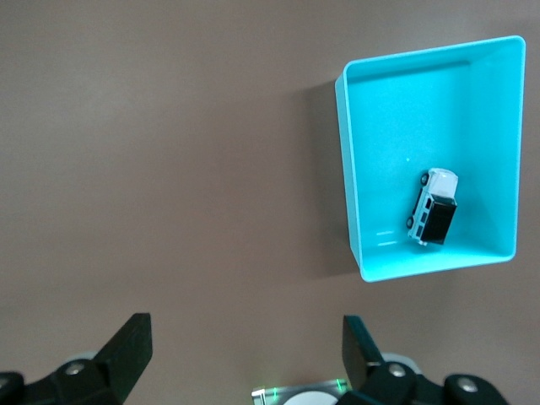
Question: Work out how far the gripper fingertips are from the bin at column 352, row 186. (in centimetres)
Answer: roughly 36.3 centimeters

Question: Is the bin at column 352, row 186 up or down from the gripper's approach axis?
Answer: up

